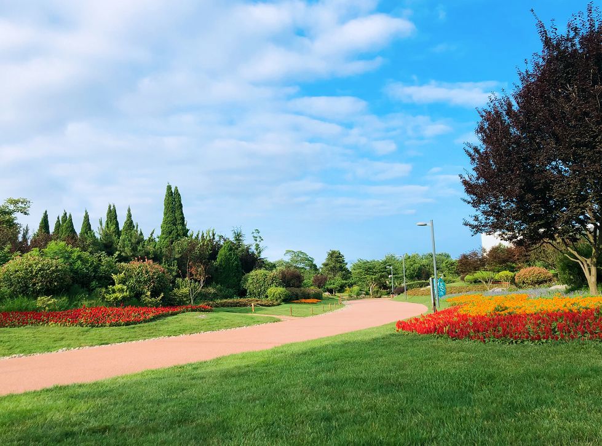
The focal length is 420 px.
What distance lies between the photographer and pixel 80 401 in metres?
5.07

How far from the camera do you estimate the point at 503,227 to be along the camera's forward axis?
1501cm

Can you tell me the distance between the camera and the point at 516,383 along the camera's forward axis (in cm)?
466

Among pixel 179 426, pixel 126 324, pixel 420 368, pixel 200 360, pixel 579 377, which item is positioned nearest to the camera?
pixel 179 426

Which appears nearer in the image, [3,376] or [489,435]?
[489,435]

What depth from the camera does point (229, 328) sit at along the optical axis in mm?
15641

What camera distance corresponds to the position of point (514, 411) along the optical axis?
379 cm

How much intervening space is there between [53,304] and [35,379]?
9268 millimetres

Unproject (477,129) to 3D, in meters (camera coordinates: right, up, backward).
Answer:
(6.65, 3.54, -15.80)

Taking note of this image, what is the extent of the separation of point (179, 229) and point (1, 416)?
3340 cm

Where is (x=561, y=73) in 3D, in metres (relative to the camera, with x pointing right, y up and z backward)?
(8.28, 4.76, -13.31)

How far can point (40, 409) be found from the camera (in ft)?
15.7

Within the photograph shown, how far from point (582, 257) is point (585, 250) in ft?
8.17

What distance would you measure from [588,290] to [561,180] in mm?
5630

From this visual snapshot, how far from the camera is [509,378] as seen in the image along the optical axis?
16.0ft

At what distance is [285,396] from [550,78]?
44.5ft

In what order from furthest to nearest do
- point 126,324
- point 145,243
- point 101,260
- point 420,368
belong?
point 145,243 → point 101,260 → point 126,324 → point 420,368

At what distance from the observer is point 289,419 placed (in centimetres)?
392

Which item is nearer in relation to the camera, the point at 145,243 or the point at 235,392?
the point at 235,392

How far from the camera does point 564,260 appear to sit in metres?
18.2

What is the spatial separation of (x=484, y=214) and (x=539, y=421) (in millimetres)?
13072

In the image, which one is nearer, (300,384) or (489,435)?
(489,435)

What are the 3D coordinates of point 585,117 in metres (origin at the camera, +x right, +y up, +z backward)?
(8.11, 3.00, -11.94)
